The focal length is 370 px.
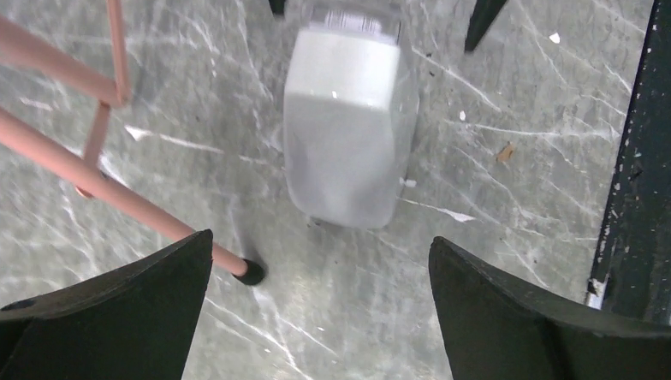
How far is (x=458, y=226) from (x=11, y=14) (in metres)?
0.469

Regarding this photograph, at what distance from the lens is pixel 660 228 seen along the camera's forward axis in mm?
300

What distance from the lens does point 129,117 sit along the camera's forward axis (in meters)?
0.343

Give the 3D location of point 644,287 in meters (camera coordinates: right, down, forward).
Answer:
(0.252, 0.080, 0.296)

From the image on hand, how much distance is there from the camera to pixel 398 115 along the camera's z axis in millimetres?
136

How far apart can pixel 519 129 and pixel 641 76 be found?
0.113 m

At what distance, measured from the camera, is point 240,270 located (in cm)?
29.1

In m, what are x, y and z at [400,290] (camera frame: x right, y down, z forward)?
(0.056, 0.085, 0.311)

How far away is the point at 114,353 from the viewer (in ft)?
0.270

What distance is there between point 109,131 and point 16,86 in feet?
0.349

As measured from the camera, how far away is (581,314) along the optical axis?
0.074m

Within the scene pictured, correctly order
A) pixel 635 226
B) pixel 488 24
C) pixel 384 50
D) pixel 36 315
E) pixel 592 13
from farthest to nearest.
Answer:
pixel 592 13, pixel 635 226, pixel 488 24, pixel 384 50, pixel 36 315

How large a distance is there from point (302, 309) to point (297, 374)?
55mm

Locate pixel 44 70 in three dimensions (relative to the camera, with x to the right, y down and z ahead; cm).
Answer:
(-18.9, -7.8, 24.0)

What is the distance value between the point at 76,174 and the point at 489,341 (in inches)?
7.73

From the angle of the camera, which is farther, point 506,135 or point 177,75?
point 177,75

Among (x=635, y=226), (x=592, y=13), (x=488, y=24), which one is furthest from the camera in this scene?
(x=592, y=13)

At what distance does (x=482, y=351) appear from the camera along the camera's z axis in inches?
3.70

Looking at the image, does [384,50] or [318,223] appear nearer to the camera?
[384,50]

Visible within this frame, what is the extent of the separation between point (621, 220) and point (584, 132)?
0.261 ft

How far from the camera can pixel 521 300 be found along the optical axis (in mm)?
82

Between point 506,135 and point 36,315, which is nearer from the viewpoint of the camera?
point 36,315

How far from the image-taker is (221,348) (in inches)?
12.46
